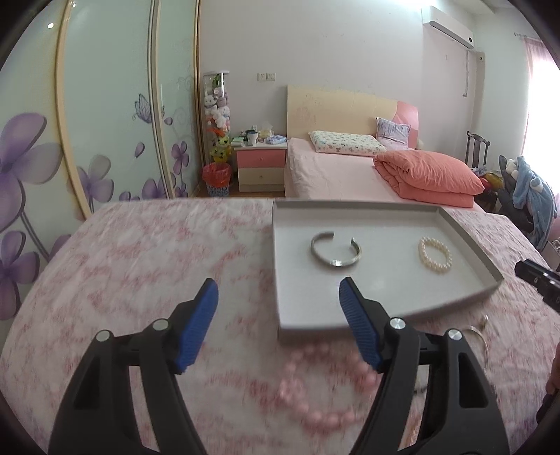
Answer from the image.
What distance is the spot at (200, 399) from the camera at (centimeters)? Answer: Looks like 12.5 centimeters.
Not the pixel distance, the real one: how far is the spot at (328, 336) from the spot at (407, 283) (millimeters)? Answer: It comes to 137 millimeters.
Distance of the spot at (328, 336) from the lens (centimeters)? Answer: Depth: 16.4 centimeters.
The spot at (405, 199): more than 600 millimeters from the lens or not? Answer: yes
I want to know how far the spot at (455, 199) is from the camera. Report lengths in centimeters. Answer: Close to 101.0 centimeters.
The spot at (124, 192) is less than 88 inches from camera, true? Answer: yes
